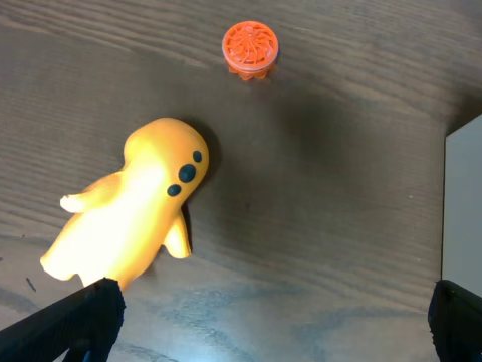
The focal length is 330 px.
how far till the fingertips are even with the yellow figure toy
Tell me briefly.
11.3 centimetres ahead.
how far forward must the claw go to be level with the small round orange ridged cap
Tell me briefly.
It's 25.4 centimetres.
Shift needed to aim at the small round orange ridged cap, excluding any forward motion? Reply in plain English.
1.9 centimetres to the left and 5.7 centimetres up in the gripper frame.
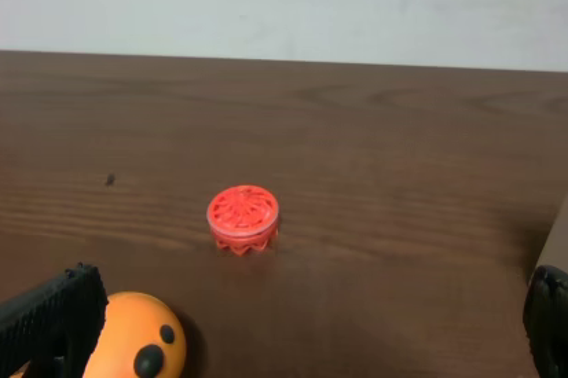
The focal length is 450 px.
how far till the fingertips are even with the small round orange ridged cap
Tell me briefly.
19.7 centimetres ahead.
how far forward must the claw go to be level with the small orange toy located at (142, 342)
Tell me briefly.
It's 6.4 centimetres.
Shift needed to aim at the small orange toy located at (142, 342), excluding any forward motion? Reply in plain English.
7.3 centimetres to the left and 9.8 centimetres down in the gripper frame.
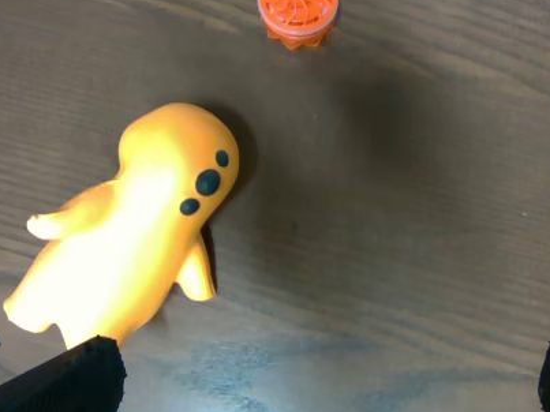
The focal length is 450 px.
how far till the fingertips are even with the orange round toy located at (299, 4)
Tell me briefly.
23.8 centimetres ahead.
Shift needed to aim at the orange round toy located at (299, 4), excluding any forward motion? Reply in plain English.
1.6 centimetres to the left and 6.3 centimetres up in the gripper frame.
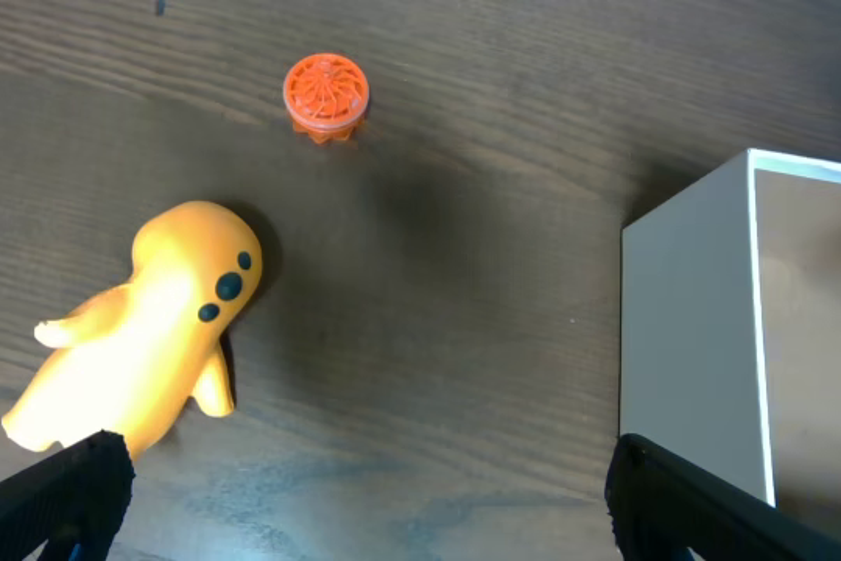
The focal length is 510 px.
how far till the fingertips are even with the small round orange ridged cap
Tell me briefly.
25.3 centimetres ahead.
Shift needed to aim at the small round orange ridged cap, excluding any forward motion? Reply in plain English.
2.2 centimetres to the left and 4.3 centimetres up in the gripper frame.
